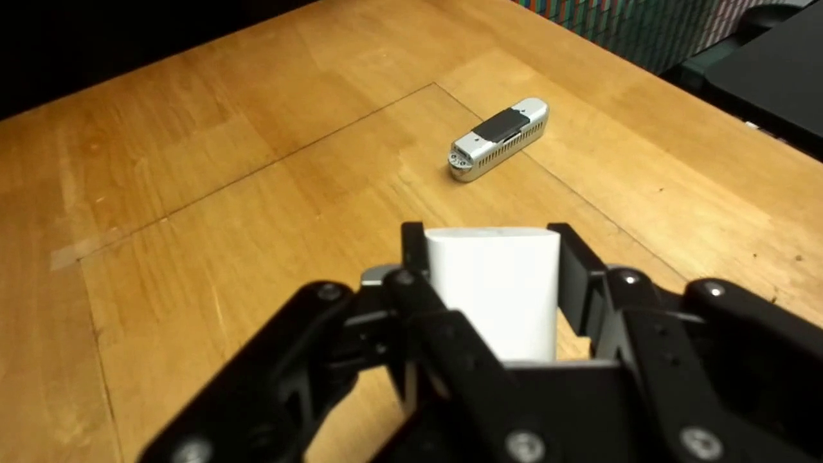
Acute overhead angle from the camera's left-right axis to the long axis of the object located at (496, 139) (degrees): 36
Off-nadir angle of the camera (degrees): 40
